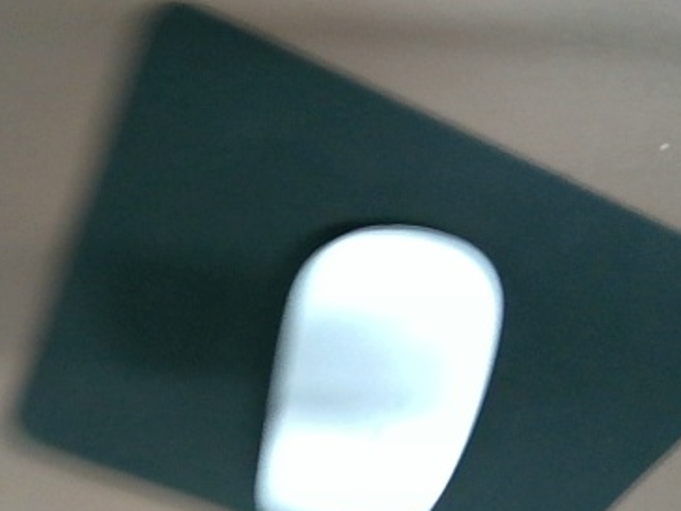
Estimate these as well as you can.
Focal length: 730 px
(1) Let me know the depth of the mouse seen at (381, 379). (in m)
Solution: Roughly 0.222 m from the viewpoint.
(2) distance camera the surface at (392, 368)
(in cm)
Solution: The camera is 22.1 cm from the surface at (392, 368).
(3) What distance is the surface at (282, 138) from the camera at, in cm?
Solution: About 20.1 cm.
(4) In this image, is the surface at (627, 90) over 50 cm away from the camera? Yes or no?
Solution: no
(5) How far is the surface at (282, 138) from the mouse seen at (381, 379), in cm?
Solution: I get 7.8 cm.
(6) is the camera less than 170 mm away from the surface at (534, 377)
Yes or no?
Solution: no
